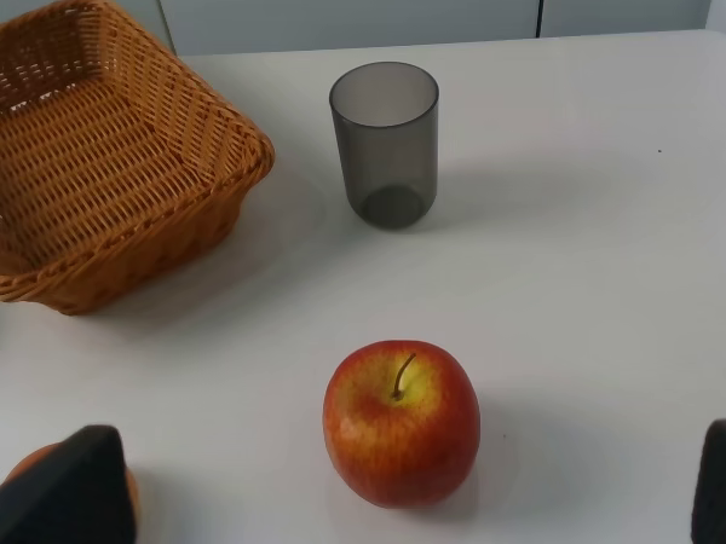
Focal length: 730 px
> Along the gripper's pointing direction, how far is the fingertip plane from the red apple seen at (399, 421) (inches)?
~7.2 inches.
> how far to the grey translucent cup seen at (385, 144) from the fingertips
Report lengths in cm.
~34.3 centimeters.
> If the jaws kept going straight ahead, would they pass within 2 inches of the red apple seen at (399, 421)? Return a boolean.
False
